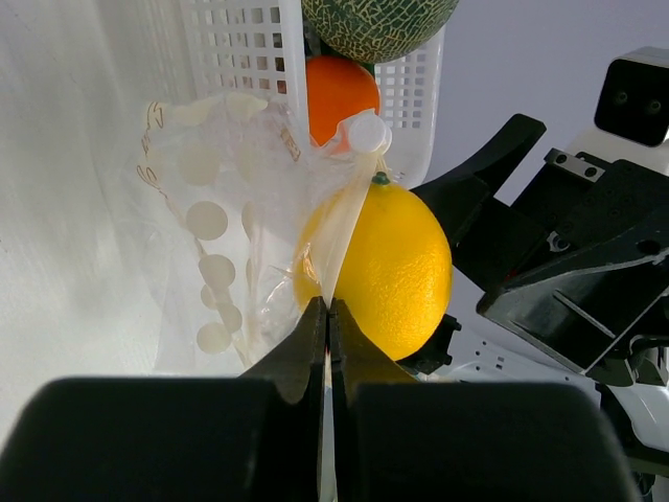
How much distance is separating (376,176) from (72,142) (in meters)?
0.154

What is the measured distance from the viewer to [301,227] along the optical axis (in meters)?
0.165

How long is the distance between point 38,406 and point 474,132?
736 mm

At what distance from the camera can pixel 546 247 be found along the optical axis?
0.725 ft

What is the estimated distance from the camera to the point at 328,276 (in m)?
0.146

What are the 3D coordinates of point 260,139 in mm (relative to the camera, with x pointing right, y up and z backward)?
(-34, 52, -183)

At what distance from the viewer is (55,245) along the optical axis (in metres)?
0.203

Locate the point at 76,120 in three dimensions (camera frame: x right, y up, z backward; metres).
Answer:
(-0.128, 0.066, -0.200)

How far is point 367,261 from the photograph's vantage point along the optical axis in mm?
150

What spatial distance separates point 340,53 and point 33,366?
0.288m

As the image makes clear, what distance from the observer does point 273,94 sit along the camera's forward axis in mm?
201

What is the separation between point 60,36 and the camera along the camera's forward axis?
0.185 meters

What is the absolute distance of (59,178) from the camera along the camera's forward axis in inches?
7.79

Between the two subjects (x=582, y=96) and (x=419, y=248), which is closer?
(x=419, y=248)

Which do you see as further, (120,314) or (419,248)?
(120,314)

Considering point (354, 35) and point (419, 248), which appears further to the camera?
point (354, 35)

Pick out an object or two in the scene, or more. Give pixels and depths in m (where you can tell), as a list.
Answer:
- zipper [344, 225]: 0.150 m
- melon [378, 21]: 0.255 m
- bag [226, 209]

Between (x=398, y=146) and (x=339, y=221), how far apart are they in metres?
0.299
